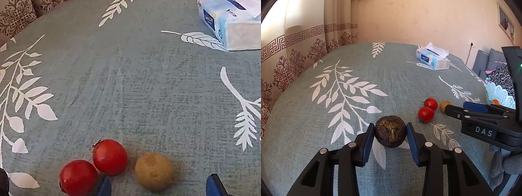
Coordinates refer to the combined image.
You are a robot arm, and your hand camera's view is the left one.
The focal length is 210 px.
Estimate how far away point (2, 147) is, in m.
0.19
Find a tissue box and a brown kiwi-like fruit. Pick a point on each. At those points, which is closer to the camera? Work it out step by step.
Tissue box: pixel (241, 20), depth ≈ 22.1 cm
Brown kiwi-like fruit: pixel (154, 172), depth ≈ 13.5 cm
Depths: 13.5 < 22.1
Answer: brown kiwi-like fruit
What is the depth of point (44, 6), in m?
0.49
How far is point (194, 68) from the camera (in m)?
0.23
